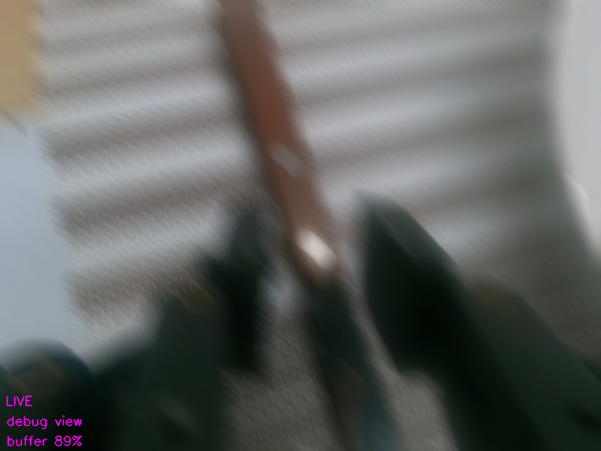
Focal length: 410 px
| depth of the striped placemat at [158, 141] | 12.6 centimeters |
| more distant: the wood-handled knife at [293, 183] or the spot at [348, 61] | The spot at [348, 61] |
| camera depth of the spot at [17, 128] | 11.9 centimeters |
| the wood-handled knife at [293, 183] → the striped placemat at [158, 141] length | 4.5 centimeters |
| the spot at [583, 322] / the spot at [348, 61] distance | 11.7 centimeters |
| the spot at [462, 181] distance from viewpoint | 14.3 centimeters |
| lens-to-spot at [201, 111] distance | 13.1 centimeters |
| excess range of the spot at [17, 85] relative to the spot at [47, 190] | 2.2 centimeters |
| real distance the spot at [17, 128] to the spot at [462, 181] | 14.5 centimeters |
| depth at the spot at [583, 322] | 13.6 centimeters |
